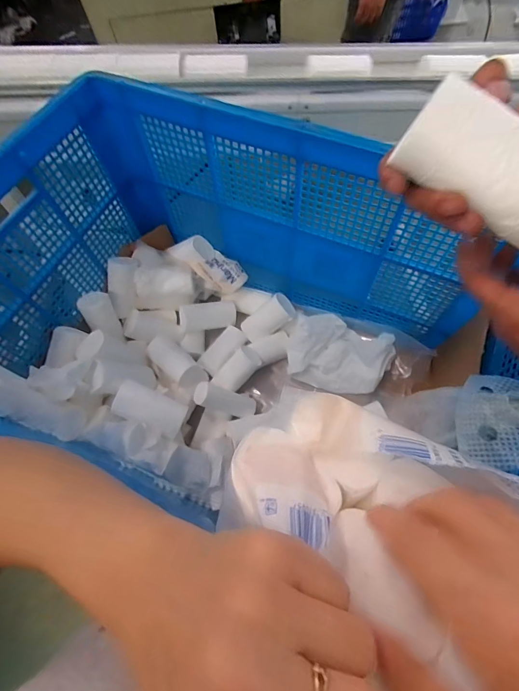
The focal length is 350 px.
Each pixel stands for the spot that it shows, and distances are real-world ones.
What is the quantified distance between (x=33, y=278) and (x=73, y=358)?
6.05 inches

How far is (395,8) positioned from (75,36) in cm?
195.9

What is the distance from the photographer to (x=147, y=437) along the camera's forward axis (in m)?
0.631

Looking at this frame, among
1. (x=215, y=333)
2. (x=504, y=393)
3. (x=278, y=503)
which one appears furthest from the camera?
(x=215, y=333)

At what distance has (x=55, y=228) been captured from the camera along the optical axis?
611mm

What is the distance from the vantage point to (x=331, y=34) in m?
1.239

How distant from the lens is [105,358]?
69.8 cm

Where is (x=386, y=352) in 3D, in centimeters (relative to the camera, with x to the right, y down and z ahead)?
(27.2, 1.4, 75.1)

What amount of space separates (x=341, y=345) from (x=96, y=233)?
22.60 inches

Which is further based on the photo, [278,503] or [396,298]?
[396,298]

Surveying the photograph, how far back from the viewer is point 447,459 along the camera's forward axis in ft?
0.620

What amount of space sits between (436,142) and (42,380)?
2.128 feet

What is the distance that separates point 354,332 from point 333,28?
113.8 cm

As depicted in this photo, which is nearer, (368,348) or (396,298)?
(396,298)

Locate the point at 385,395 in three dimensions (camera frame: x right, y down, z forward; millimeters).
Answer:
(291, 117, 813)

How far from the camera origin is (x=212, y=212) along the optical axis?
73.9 centimetres

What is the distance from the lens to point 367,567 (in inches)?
6.63

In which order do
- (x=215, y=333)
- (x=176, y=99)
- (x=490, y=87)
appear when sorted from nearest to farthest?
1. (x=490, y=87)
2. (x=176, y=99)
3. (x=215, y=333)

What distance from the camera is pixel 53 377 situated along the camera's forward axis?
61.1cm

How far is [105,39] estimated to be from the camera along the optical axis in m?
1.583

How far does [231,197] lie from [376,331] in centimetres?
43.6

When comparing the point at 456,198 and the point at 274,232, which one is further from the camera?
the point at 274,232

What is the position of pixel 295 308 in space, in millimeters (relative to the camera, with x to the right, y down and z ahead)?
(89, -91, 867)
